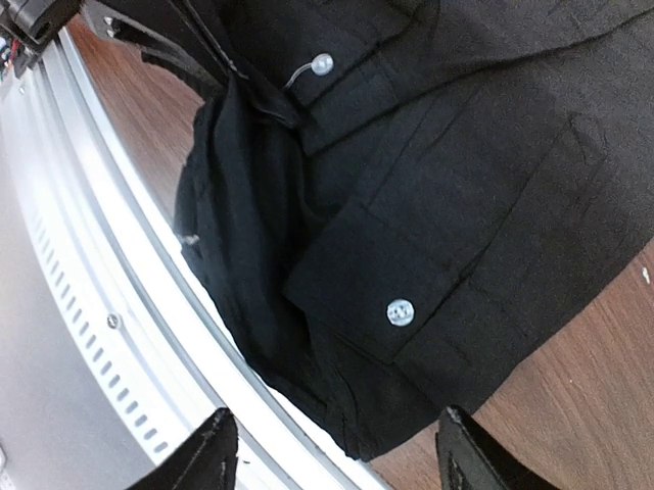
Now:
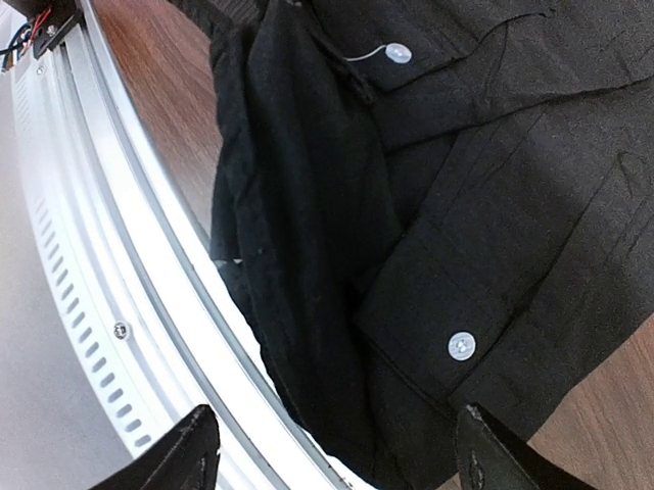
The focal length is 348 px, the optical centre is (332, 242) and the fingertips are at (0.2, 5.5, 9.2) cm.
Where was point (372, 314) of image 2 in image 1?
[300, 288]
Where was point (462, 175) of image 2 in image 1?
[396, 152]
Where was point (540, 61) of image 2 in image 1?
[477, 29]
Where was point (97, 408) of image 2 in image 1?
[99, 394]
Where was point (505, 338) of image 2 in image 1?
[448, 304]
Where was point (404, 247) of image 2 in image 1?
[330, 229]
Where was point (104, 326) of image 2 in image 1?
[99, 319]
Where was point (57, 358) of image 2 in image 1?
[61, 352]
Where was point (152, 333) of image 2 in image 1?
[141, 322]
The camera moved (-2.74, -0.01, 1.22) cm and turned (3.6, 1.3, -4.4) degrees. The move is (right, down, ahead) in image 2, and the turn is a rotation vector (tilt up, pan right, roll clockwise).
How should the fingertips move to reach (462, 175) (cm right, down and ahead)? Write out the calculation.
Same point in image 1: (396, 152)
Lens distortion: small
Corrected for the turn = (396, 152) rotated by (-3.6, -1.3, 4.4) degrees = (393, 180)
Disparity in x = 393 - 462 = -69 px
Pixels from centre = 393 - 332 = 61 px
Depth = (focal length * move right - pixels from centre * move ahead) / disparity = (348 * (-2.74) - 61 * 1.22) / (-69) = (-953.52 - 74.42) / (-69) = -1027.94 / (-69) = 14.9 cm
Right of the camera: about 5.9 cm
Down from the camera: about -3.1 cm
From the fingertips = (right, down, depth) - fingertips = (5.9, -3.1, 14.9) - (0.2, 5.5, 9.2) = (5.7, -8.6, 5.7) cm
If I closed now, would that point be between the fingertips? no
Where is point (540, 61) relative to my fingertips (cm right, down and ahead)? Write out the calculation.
Same point in image 1: (477, 29)
Lens distortion: too large to triangulate
Estimated depth: about 14.1 cm
Right of the camera: about 10.8 cm
Down from the camera: about -9.4 cm
From the fingertips = (right, down, depth) - fingertips = (10.8, -9.4, 14.1) - (0.2, 5.5, 9.2) = (10.6, -14.9, 4.9) cm
If I closed now, would that point be between the fingertips? no
